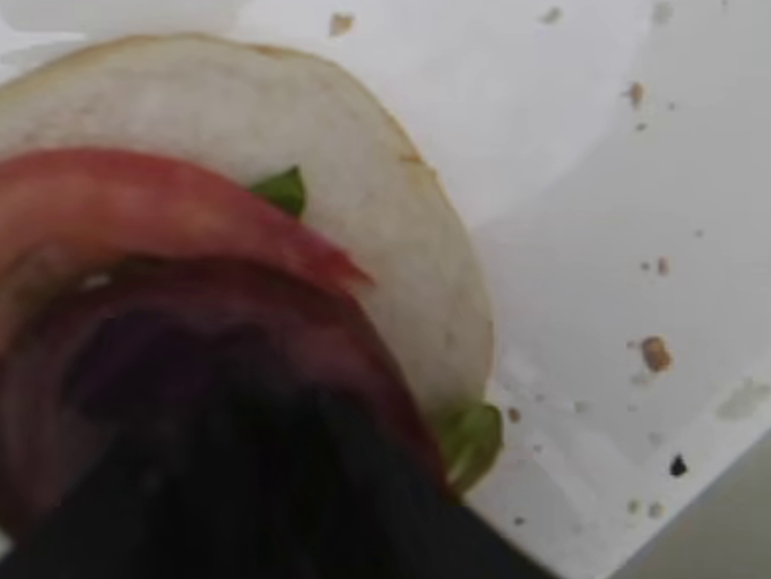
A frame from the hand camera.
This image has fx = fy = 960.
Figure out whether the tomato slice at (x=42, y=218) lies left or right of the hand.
For the tomato slice at (x=42, y=218), it's left.
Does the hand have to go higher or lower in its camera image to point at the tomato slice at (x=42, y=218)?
Nudge it up.
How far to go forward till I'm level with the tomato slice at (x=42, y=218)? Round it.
The tomato slice at (x=42, y=218) is 2 centimetres ahead.
